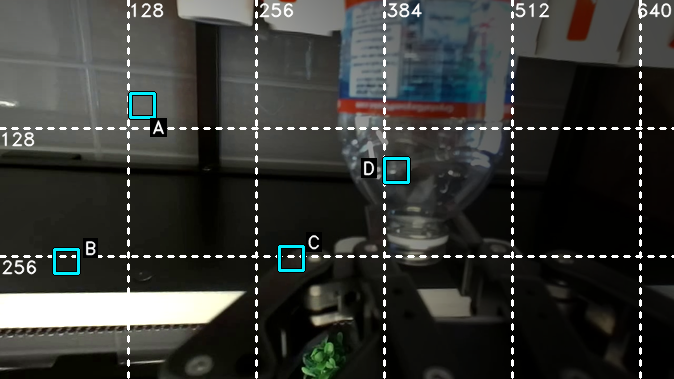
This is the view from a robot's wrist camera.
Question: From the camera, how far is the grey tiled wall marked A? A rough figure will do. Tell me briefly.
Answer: 0.48 metres, roughly.

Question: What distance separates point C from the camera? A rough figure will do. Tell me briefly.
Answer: Its depth is about 0.12 metres.

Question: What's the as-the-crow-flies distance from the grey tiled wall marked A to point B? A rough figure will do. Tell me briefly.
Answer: 0.28 metres or so.

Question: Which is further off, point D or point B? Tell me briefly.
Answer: Point B, it's more distant.

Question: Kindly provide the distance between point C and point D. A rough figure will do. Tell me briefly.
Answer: ~0.05 metres

